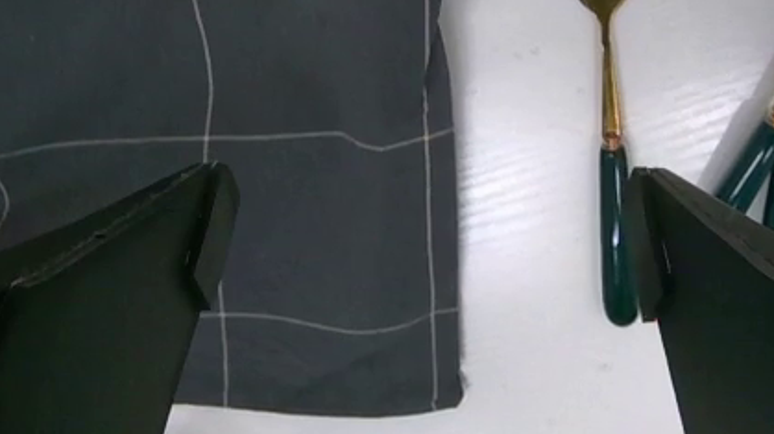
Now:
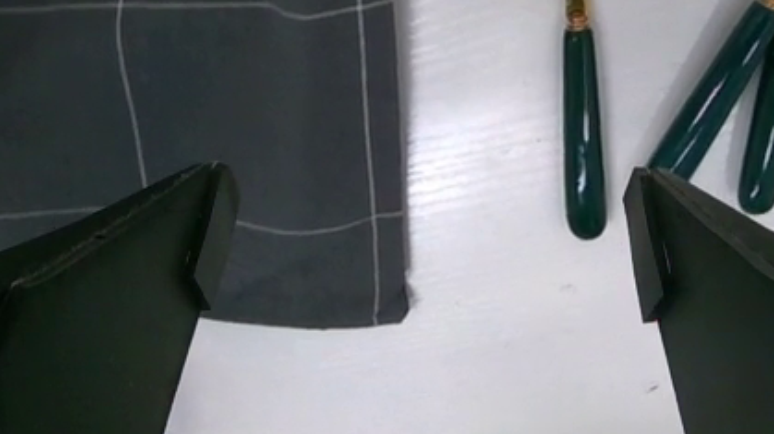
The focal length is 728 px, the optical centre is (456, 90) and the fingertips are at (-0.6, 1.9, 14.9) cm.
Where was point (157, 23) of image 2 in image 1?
[240, 152]
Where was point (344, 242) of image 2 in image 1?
[406, 338]
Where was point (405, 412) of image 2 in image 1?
out of view
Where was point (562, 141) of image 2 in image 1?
[599, 242]
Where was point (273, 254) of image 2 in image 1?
[342, 352]
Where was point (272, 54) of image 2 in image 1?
[344, 177]
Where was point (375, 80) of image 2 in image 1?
[437, 197]
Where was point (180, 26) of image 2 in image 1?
[260, 155]
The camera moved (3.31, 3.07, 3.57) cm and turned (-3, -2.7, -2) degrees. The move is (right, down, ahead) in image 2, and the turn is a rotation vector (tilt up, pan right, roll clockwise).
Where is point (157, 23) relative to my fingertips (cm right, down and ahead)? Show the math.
Match in image 1: (240, 152)
Lens distortion: small
Corrected for the turn = (240, 152) rotated by (3, 2.7, 2) degrees = (276, 106)
Disparity in x = 276 − 157 = 119 px
Pixels from centre = 276 − 456 = -180 px
Depth = (focal length × move right − pixels from centre × move ahead) / disparity = (728 × 3.31 − (-180) × 3.57) / 119 = (2409.68 − (-642.6)) / 119 = 3052.28 / 119 = 25.6 cm
Right of the camera = (x − centre x) × depth / focal length = (157 − 456) × 25.6 / 728 = -10.5 cm
Down from the camera = (y − centre y) × depth / focal length = (23 − 90) × 25.6 / 728 = -2.4 cm
From the fingertips = (right, down, depth) − fingertips = (-10.5, -2.4, 25.6) − (-0.6, 1.9, 14.9) = (-9.9, -4.3, 10.7) cm
Between the fingers? no
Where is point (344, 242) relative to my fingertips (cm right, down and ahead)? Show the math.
Match in image 1: (406, 338)
Lens distortion: small
Corrected for the turn = (406, 338) rotated by (3, 2.7, 2) degrees = (433, 294)
Disparity in x = 433 − 344 = 89 px
Pixels from centre = 433 − 456 = -23 px
Depth = (focal length × move right − pixels from centre × move ahead) / disparity = (728 × 3.31 − (-23) × 3.57) / 89 = (2409.68 − (-82.11)) / 89 = 2491.79 / 89 = 28.0 cm
Right of the camera = (x − centre x) × depth / focal length = (344 − 456) × 28.0 / 728 = -4.3 cm
Down from the camera = (y − centre y) × depth / focal length = (242 − 90) × 28.0 / 728 = 5.8 cm
From the fingertips = (right, down, depth) − fingertips = (-4.3, 5.8, 28.0) − (-0.6, 1.9, 14.9) = (-3.7, 3.9, 13.1) cm
Between the fingers? no
